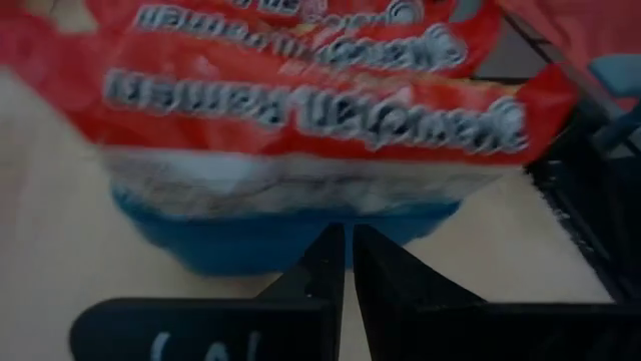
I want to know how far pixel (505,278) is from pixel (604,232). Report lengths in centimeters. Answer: around 8.8 centimeters
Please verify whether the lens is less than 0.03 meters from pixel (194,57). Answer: nope
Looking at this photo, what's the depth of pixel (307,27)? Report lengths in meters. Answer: around 0.118 meters
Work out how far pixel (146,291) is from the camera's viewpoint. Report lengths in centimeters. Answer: around 15.2 centimeters
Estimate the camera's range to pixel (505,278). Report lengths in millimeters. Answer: around 192 millimeters
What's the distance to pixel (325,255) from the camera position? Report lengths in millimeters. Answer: around 79 millimeters
